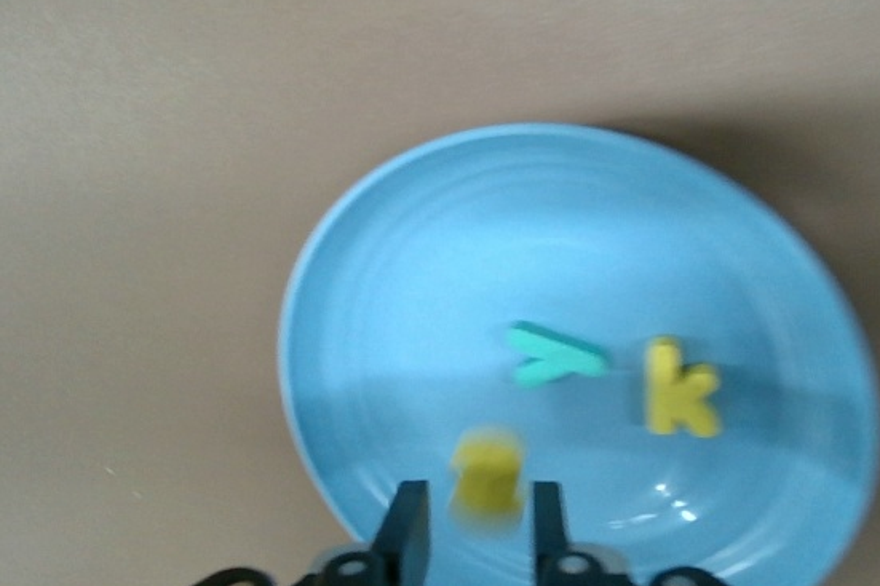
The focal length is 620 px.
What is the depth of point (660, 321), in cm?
19.9
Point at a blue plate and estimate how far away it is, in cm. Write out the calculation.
Pixel: (417, 261)
Opposite edges: (284, 407), (866, 346)
Size in pixels = √((866 - 284)² + (407 - 346)²) = 585 px
Actual size ≈ 19.4 cm
Depth = focal length × actual size / size in pixels = 620 × 19.4 / 585 = 20.6 cm
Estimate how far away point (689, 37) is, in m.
0.18
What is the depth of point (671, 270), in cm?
19.2
